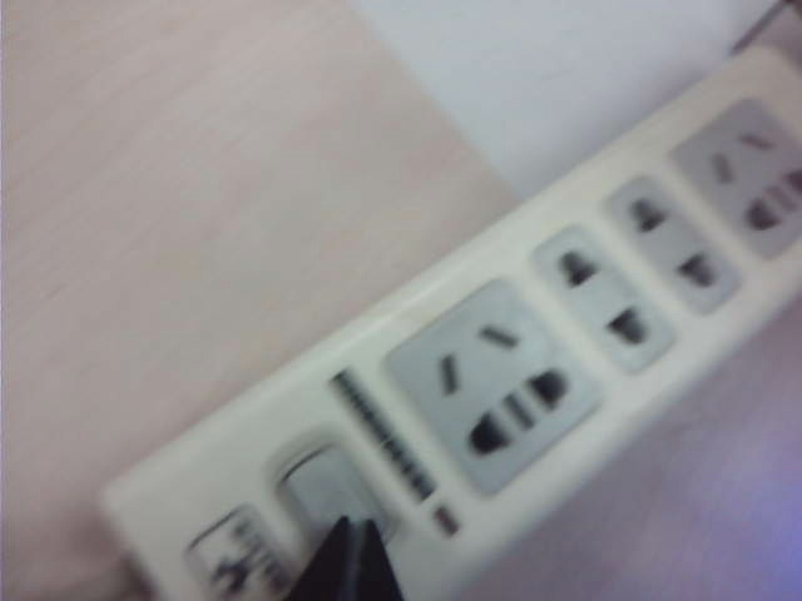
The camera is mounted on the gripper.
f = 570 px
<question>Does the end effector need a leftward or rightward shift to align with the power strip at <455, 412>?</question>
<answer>right</answer>
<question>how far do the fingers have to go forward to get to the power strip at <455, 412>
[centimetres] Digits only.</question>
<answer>2.2</answer>
